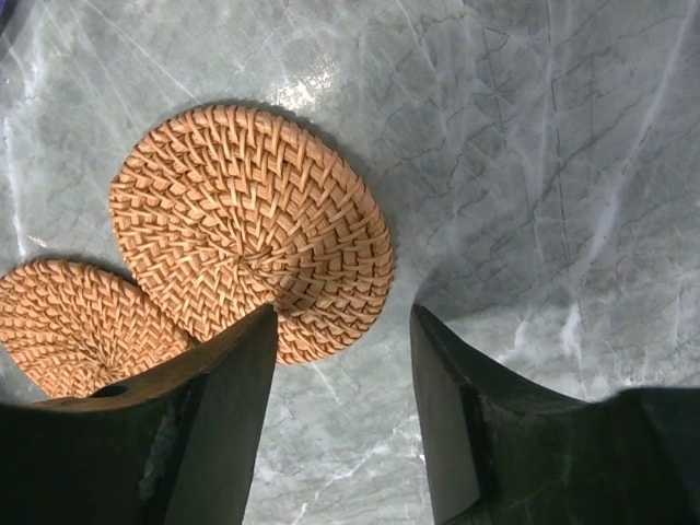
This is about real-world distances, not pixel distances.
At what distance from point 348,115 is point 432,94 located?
23 millimetres

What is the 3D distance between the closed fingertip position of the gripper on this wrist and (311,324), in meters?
0.014

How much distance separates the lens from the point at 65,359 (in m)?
0.200

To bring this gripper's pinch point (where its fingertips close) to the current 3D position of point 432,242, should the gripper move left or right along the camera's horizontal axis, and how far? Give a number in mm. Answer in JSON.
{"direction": "right", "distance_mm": 28}

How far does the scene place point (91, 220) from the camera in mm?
158

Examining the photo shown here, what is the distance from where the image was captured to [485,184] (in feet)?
0.398

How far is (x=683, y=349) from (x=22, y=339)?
0.882ft

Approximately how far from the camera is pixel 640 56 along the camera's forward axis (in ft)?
0.322

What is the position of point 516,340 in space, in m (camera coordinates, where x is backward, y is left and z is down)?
(-0.147, -0.054, 0.028)

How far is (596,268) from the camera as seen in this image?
0.127 m

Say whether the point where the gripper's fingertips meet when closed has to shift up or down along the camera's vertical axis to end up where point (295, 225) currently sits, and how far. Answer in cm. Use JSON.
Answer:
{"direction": "up", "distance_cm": 2.9}

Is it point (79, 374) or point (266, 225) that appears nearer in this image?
point (266, 225)

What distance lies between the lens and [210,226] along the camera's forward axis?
5.68 inches

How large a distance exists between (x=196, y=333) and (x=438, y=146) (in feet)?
0.391

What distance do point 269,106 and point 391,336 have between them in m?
0.088

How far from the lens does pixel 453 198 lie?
0.125 meters

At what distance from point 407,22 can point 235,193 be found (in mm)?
69

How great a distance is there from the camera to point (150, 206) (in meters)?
0.145

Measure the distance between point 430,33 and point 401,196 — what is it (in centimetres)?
4.4

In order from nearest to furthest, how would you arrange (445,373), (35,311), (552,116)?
1. (445,373)
2. (552,116)
3. (35,311)

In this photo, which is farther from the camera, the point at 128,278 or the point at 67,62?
the point at 128,278

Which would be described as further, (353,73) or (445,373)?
(353,73)

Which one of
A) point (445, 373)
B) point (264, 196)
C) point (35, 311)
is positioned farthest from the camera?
point (35, 311)

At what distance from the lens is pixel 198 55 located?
0.390 feet

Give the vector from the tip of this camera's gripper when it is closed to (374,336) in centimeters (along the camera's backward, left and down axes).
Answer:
(-1.0, -1.1, 1.0)

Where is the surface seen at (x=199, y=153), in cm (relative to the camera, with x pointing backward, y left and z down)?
(-13.1, 4.8, -3.3)

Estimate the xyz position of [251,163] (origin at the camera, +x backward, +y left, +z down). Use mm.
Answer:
(-129, 32, -29)
